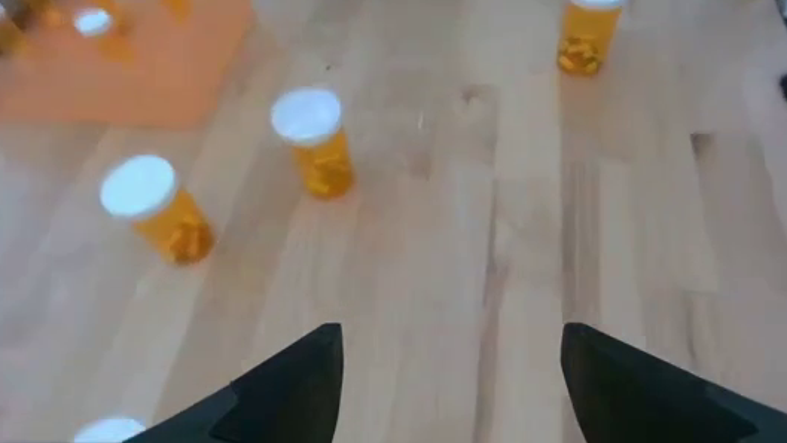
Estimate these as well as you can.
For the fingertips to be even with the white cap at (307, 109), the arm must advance 8.8 inches.
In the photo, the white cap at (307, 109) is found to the left of the gripper.
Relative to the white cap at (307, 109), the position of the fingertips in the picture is lower.
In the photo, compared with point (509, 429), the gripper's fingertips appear higher.
